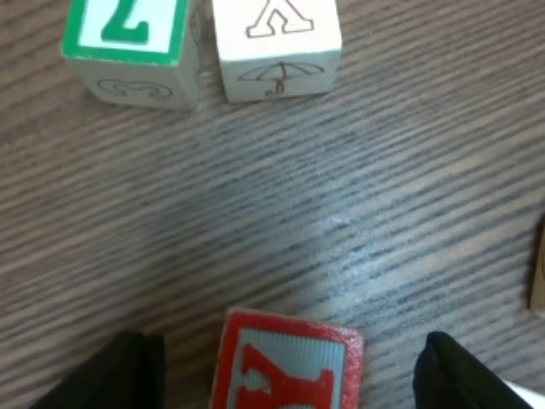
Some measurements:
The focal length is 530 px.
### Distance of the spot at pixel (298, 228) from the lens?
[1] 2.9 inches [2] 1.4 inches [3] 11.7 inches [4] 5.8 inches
4

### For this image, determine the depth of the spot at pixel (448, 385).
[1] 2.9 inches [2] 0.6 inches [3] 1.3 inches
1

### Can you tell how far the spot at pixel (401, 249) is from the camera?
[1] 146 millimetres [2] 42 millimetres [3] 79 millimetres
1

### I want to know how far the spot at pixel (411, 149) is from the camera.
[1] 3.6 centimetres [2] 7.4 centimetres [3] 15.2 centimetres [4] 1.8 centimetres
3

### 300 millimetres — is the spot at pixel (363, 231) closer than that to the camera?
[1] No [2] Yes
2

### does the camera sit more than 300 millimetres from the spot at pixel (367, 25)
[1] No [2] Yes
1

